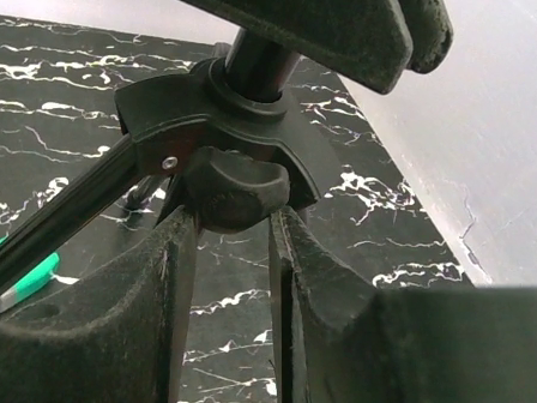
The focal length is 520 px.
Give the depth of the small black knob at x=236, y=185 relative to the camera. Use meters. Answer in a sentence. The small black knob at x=236, y=185 appears at a camera distance of 0.125m.
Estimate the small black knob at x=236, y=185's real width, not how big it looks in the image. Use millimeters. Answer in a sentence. Edge to edge, the small black knob at x=236, y=185 spans 25mm.
